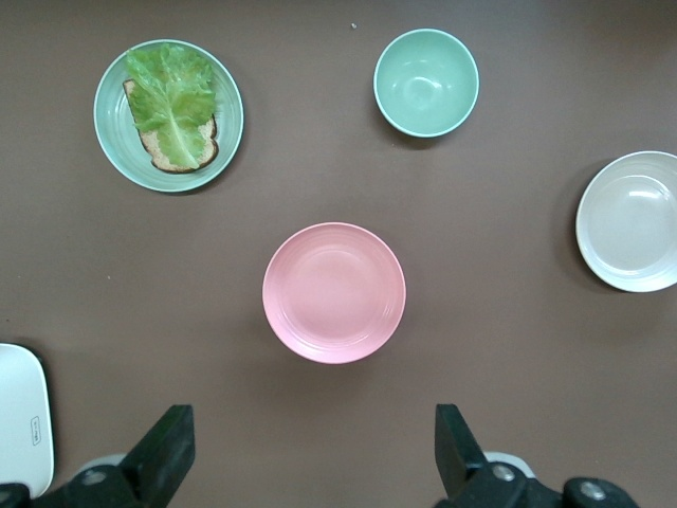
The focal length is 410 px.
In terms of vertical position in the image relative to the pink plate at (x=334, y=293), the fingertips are further down.
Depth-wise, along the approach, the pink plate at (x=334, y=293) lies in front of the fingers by 42.6 cm.
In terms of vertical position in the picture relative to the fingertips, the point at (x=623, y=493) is further down.
